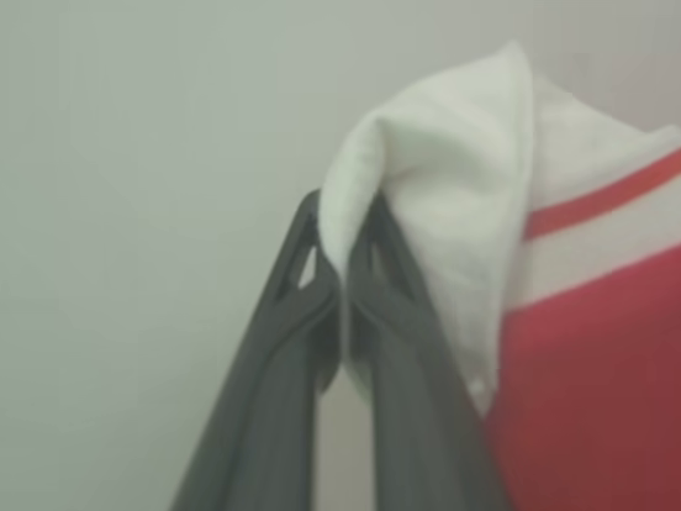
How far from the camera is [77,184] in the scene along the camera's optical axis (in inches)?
7.42

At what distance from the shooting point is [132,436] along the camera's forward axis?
0.729 feet

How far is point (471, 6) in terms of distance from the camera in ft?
0.58

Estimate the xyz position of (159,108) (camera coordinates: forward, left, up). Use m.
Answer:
(0.182, 0.055, 0.045)

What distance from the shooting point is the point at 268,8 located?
0.571 ft

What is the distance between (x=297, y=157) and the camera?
190 mm

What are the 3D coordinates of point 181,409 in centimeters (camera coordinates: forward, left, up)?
(21.9, 5.4, -5.1)

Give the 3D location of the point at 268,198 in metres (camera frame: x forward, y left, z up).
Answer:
(0.194, 0.023, 0.018)

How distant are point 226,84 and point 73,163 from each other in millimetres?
52

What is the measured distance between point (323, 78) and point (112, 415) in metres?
0.13

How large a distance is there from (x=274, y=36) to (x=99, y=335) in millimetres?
112

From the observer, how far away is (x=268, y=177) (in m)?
0.19

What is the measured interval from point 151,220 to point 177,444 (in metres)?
0.08

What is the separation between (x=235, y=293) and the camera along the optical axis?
20.4cm

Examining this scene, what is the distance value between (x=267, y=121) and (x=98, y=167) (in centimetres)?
5.3

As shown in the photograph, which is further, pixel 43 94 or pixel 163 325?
pixel 163 325

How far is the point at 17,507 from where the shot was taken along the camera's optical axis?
23.0cm

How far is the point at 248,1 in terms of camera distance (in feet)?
0.57

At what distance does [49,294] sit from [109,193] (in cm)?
3.9
